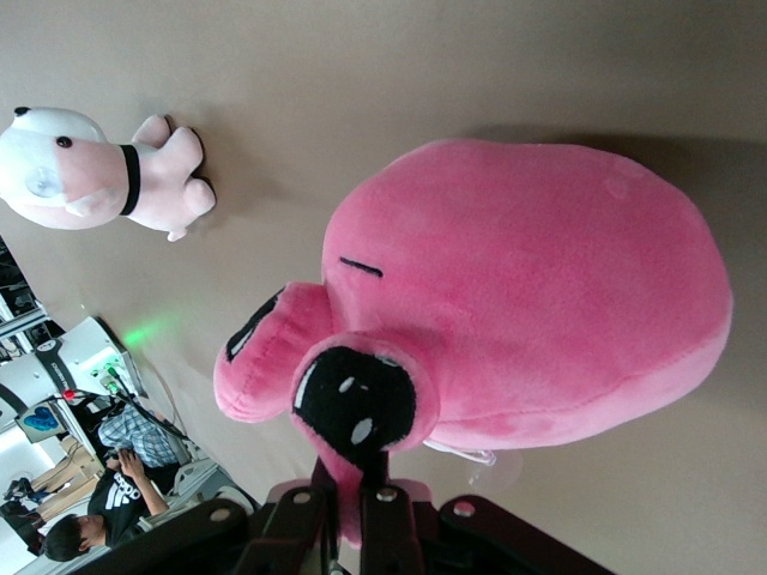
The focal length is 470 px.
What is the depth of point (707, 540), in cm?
32.5
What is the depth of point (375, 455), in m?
0.126
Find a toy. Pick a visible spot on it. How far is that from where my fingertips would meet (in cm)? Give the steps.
Where the fingertips would meet: at (355, 458), depth: about 16.4 cm
Toy: at (527, 301), depth: about 16.3 cm
Forward = object depth - fingertip depth = 16.3 - 16.4 = -0.1 cm
Right of the fingertips: about 6.1 cm
Down from the fingertips: about -5.6 cm
Distance = sqrt(forward^2 + right^2 + down^2) = sqrt((-0.1)^2 + 6.1^2 + (-5.6)^2) = 8.3 cm
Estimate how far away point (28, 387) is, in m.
1.016
